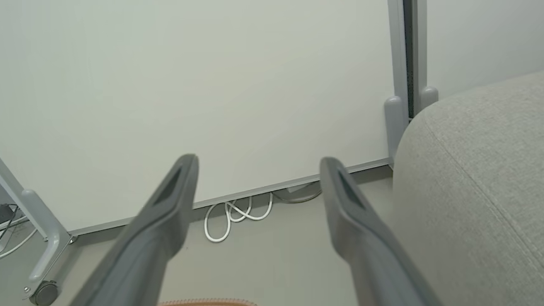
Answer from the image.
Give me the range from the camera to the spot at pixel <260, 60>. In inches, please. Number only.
25.0
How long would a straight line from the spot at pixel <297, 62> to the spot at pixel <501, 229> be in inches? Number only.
18.9
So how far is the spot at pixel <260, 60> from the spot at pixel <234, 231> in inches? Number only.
17.4
